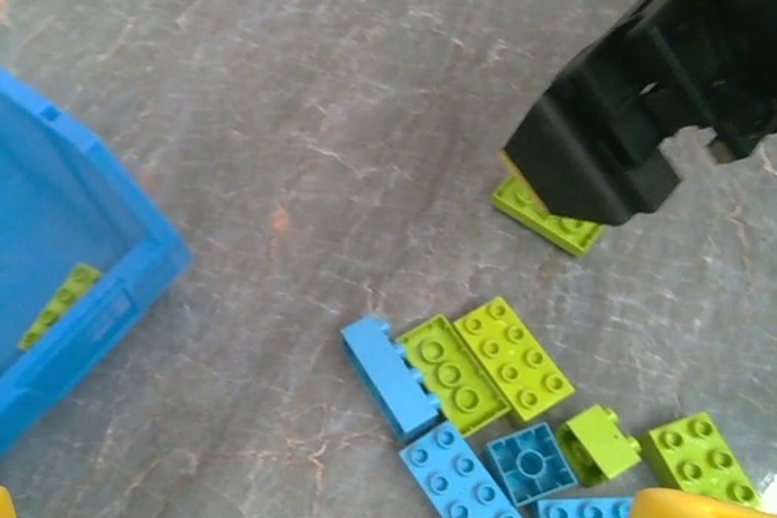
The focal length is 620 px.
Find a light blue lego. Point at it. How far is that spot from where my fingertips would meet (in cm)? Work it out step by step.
Where the fingertips would meet: at (318, 515), depth ≈ 9.4 cm
Light blue lego: at (462, 490), depth ≈ 29.9 cm
Forward = object depth − fingertip depth = 29.9 − 9.4 = 20.5 cm
Right of the fingertips ≈ 7.3 cm
Down from the fingertips ≈ 6.4 cm
Straight-line distance = √(forward² + right² + down²) = √(20.5² + 7.3² + 6.4²) = 22.7 cm
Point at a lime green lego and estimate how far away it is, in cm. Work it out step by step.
Pixel: (471, 403)
Edge pixels: (421, 325), (486, 424)
Size in pixels = √((486 − 421)² + (424 − 325)²) = 118 px
Actual size ≈ 6.4 cm
Depth = focal length × actual size ÷ size in pixels = 620 × 6.4 ÷ 118 = 33.6 cm
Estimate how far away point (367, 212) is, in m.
0.40
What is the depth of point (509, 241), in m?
0.38
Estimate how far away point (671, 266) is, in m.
0.36
